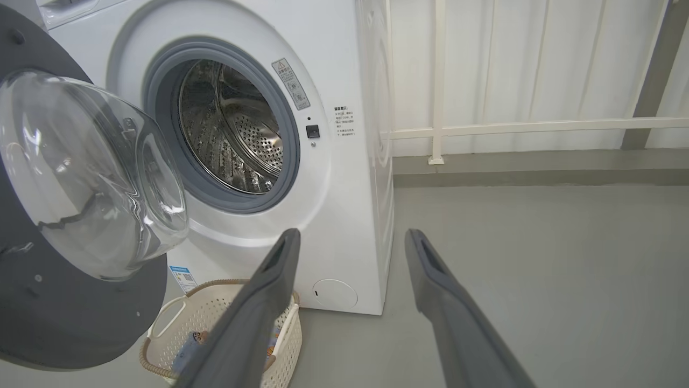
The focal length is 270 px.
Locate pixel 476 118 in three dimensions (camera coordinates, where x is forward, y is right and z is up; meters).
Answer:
(1.135, 0.572, 0.320)

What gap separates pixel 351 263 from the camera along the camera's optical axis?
0.546 metres

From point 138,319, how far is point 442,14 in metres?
1.202

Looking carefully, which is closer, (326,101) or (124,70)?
(326,101)

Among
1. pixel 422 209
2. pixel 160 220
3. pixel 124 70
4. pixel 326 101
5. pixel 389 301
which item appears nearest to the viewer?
pixel 160 220

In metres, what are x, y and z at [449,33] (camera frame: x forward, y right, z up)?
(1.022, 0.415, 0.621)

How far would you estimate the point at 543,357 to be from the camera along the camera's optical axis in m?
0.493

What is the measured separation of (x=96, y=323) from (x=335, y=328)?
46.1cm

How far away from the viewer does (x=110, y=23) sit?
429 millimetres

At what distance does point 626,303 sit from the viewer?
1.823 ft

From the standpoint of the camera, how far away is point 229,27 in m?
0.397

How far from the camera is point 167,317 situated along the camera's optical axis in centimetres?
54.3

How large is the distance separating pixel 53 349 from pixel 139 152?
0.739 ft

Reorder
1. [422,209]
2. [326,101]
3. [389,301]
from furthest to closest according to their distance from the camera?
[422,209]
[389,301]
[326,101]

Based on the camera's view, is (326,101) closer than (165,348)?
Yes

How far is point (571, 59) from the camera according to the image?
0.953m

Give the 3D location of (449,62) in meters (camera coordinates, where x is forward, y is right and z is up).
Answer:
(1.065, 0.432, 0.528)

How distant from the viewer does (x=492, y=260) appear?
74.4 centimetres

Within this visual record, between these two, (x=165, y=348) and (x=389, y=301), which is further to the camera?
(x=389, y=301)

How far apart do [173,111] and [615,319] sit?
1026 millimetres

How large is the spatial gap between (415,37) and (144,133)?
1035 millimetres

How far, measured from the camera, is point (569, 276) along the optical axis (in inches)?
25.60

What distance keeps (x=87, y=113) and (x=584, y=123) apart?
1437 millimetres
